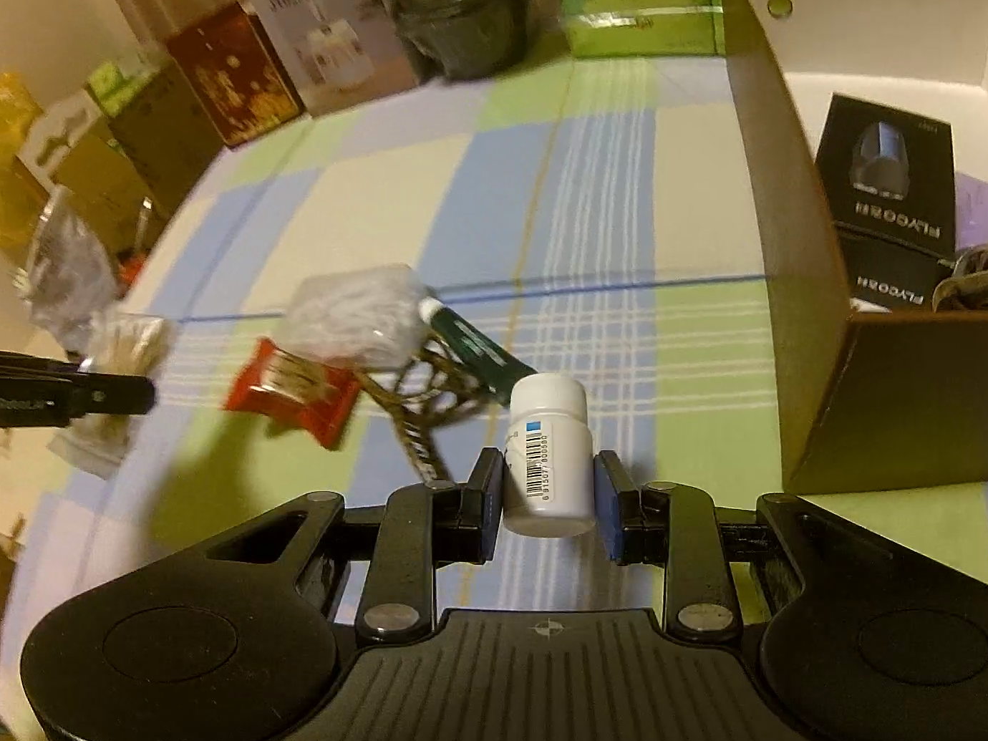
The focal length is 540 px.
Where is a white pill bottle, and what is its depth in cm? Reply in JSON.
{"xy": [550, 455], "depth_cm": 13.3}
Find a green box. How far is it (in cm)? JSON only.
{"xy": [636, 11], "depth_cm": 38.7}
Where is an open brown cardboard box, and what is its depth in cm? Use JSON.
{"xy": [929, 384], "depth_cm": 11.5}
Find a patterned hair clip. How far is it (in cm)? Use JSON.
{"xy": [421, 412], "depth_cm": 25.9}
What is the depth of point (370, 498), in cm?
23.7
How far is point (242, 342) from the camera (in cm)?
32.9
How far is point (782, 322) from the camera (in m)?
0.21
